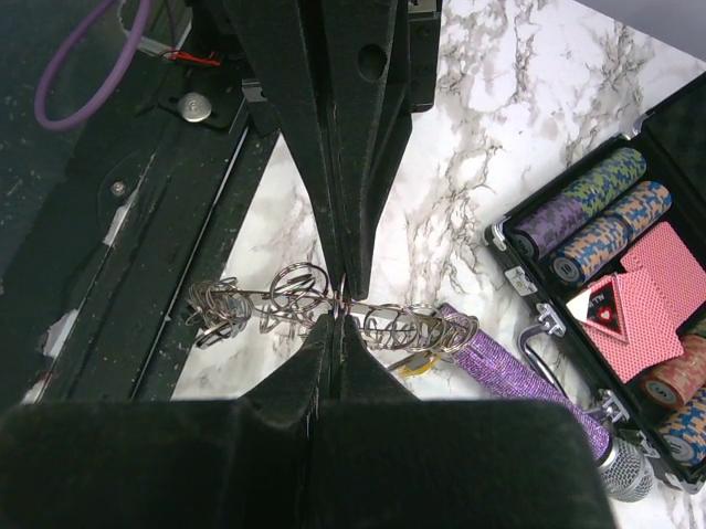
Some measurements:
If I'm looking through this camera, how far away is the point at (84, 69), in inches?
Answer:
Roughly 15.5 inches
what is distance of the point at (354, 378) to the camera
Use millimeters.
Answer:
Roughly 90 millimeters
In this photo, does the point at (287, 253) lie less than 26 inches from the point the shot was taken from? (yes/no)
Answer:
Yes
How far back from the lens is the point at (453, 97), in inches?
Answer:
Roughly 18.5 inches
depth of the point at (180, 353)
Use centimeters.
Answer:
Roughly 36.1 centimeters
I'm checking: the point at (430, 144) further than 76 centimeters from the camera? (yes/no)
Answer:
No
